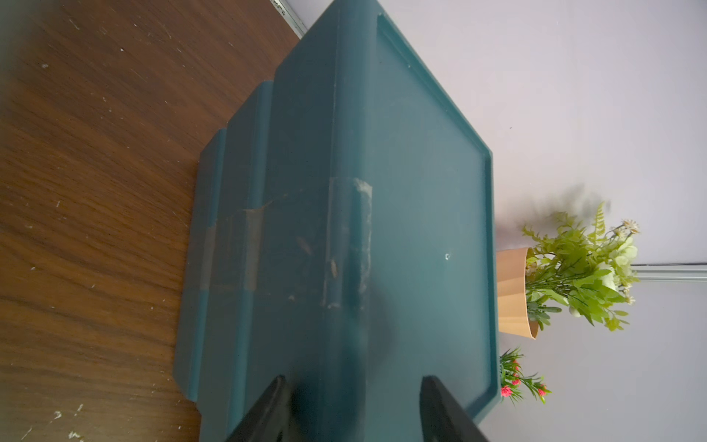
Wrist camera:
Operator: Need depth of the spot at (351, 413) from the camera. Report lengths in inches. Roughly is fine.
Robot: 3in
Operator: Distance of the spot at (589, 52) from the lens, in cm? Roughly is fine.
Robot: 30cm
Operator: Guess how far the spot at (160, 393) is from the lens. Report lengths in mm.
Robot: 222mm
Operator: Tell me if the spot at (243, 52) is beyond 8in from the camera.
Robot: Yes
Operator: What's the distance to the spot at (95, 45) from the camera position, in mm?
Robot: 209mm
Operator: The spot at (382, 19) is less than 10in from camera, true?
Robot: Yes
